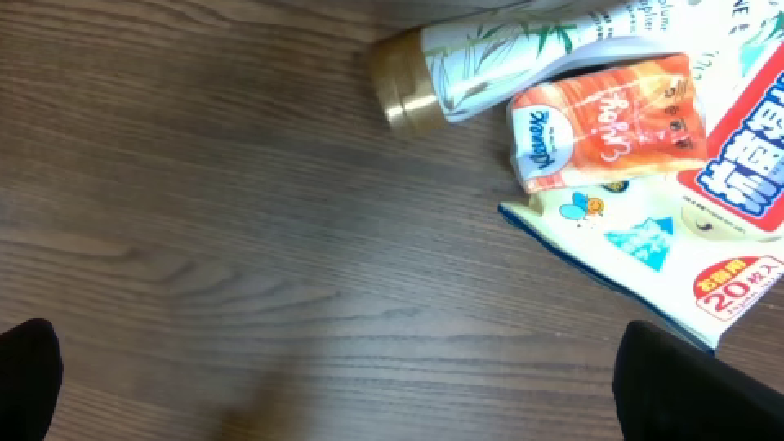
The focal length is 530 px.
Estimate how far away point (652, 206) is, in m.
0.24
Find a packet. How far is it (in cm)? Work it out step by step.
Position in the image: (608, 126)
Endpoints: (593, 73), (615, 179)
Size in the image = sqrt((615 - 593)^2 + (179 - 73)^2) = 108 px
Real size: about 4.8 cm
Distance from the camera = focal length * real size / size in the image = 530 * 4.8 / 108 = 23.6 cm
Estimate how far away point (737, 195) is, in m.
0.23
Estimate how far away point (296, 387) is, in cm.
35.2
